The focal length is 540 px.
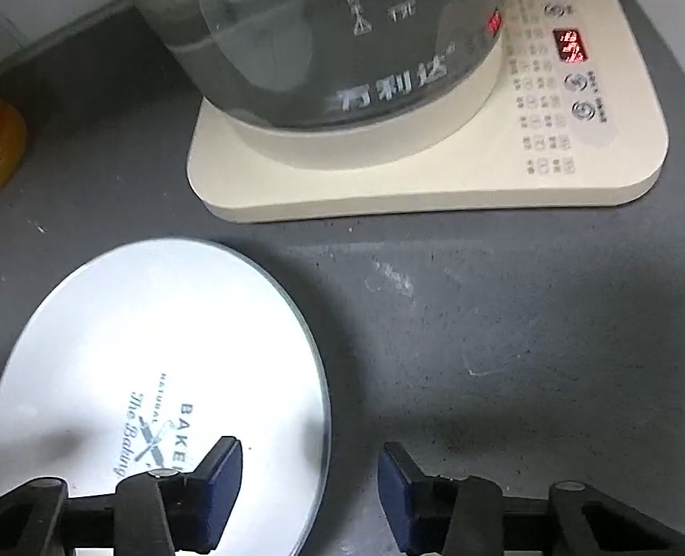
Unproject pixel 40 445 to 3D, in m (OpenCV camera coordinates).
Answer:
(-0.147, 0.080, 0.221)

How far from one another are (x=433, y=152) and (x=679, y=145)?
0.126 metres

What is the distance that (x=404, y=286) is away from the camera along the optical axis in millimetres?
223

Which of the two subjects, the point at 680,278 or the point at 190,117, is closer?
the point at 680,278

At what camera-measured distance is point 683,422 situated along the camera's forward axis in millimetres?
174

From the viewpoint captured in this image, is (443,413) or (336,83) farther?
(443,413)

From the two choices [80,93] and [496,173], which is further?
[80,93]

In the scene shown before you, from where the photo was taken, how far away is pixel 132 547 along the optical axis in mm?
64

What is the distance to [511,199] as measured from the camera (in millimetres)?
210

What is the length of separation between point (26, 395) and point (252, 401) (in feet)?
0.388

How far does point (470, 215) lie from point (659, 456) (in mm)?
128

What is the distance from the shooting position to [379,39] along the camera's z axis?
0.160 meters

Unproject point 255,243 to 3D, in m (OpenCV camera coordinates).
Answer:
(-0.041, -0.017, 0.250)

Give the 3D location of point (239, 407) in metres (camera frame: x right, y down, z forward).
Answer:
(-0.043, 0.054, 0.214)

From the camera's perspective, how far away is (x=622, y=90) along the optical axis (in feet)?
0.676

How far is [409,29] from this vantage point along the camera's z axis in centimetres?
15.8

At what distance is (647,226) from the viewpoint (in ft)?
0.677

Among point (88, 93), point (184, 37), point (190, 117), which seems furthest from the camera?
point (88, 93)

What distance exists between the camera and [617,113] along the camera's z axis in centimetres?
20.3

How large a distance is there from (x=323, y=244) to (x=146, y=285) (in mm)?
82

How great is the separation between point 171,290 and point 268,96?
9.6 cm

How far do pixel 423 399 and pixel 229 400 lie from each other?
3.19 inches

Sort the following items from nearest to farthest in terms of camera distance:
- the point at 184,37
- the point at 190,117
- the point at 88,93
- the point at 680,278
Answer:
the point at 184,37 < the point at 680,278 < the point at 190,117 < the point at 88,93
